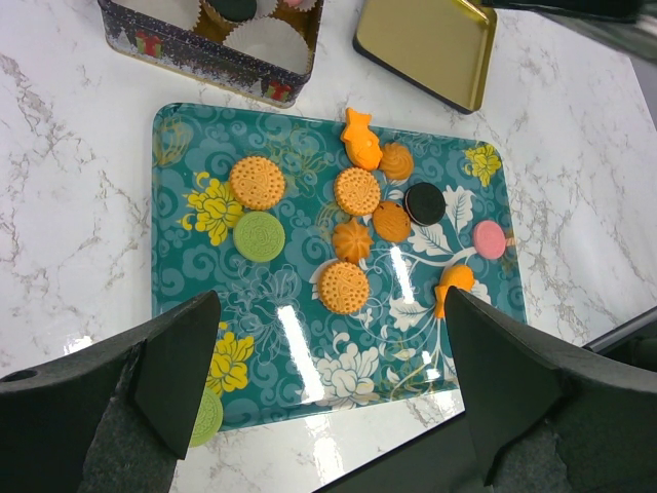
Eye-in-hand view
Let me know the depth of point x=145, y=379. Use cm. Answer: 9.3 cm
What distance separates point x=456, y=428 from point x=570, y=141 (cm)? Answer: 42.3 cm
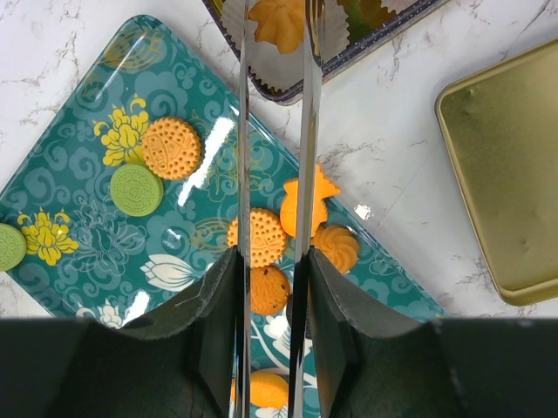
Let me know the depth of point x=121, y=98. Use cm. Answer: 27.3 cm
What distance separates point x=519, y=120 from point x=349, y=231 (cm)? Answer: 14.2 cm
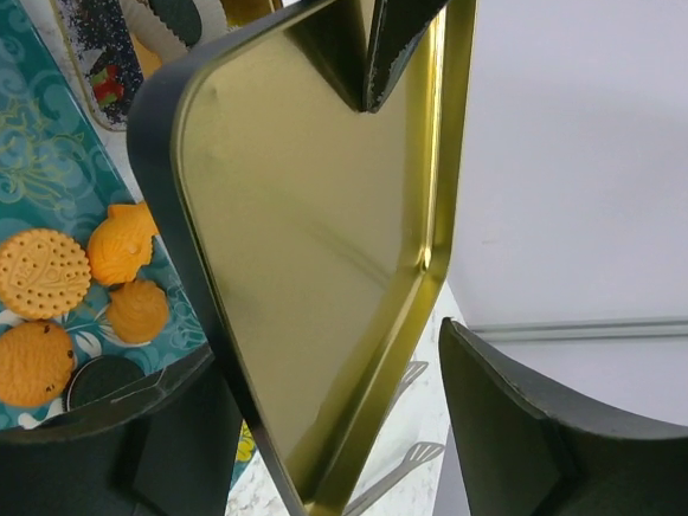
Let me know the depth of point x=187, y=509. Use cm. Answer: 9.0 cm
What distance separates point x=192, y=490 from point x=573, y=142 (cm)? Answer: 63.1 cm
